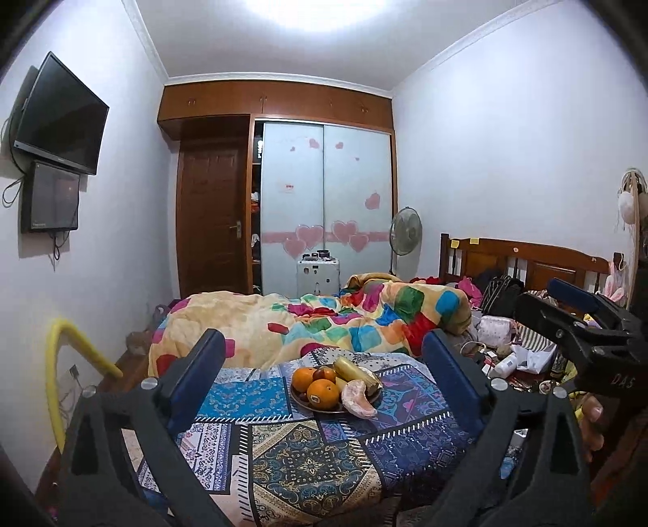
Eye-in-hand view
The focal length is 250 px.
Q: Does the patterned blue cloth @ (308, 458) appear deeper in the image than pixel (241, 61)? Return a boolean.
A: False
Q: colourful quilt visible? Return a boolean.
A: True
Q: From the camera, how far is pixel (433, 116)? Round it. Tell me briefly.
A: In this image, the depth of pixel (433, 116) is roughly 1.8 metres.
